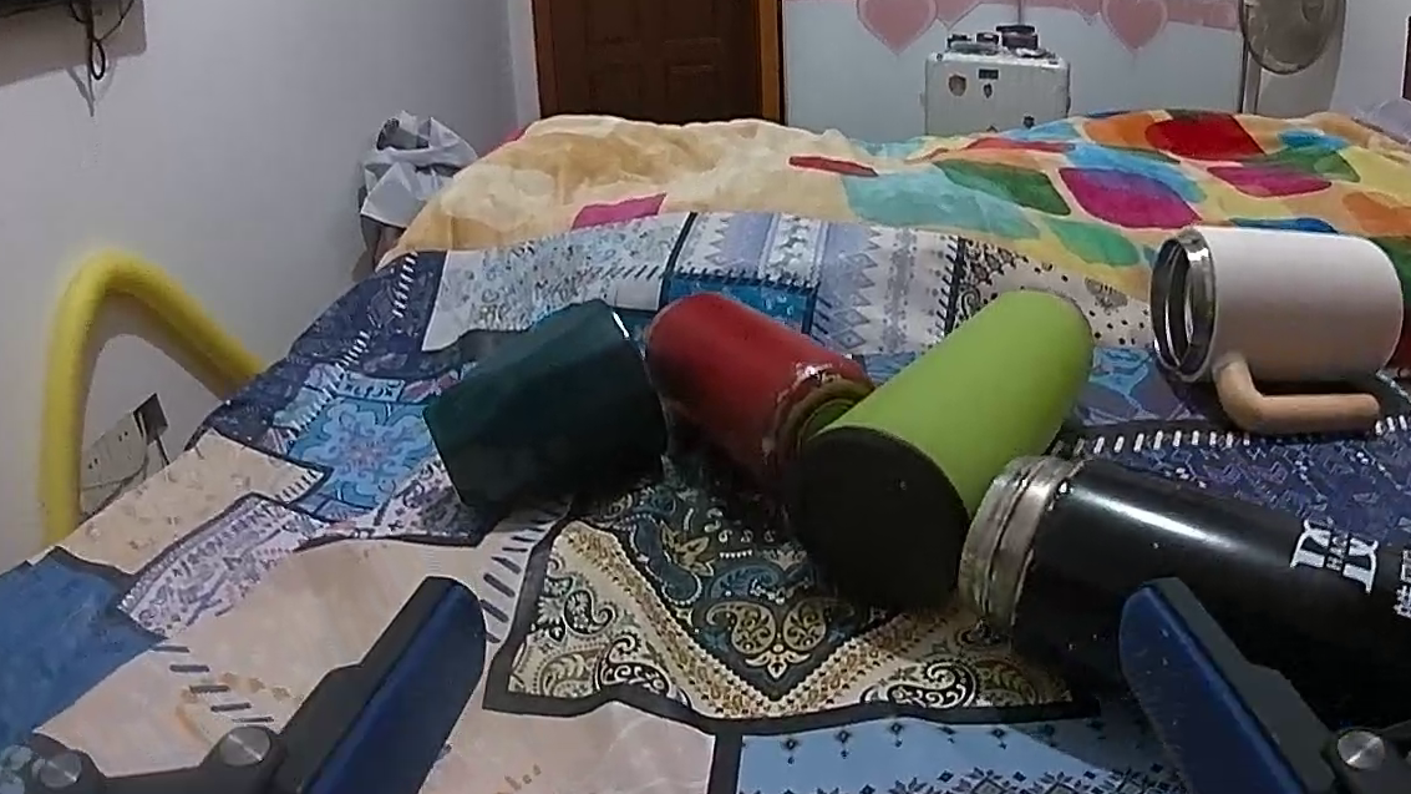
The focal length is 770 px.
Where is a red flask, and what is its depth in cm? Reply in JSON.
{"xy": [751, 384], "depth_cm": 28.8}
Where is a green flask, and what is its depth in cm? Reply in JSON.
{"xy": [939, 421], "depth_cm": 23.2}
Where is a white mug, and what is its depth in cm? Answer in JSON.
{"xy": [1277, 309], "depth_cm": 33.0}
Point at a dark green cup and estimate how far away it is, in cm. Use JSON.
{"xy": [552, 418], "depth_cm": 28.4}
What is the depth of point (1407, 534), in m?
0.243
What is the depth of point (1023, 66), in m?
1.719
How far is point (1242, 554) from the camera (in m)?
0.159
